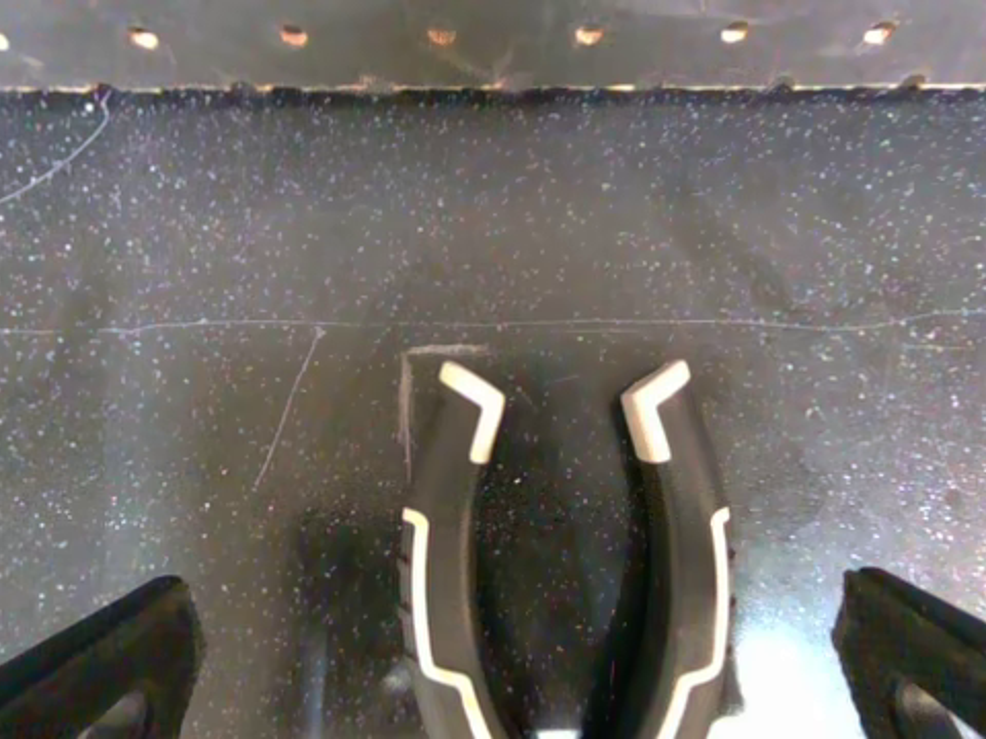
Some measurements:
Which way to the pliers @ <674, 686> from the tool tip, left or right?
right
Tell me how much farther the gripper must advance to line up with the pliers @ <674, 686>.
0.5 cm
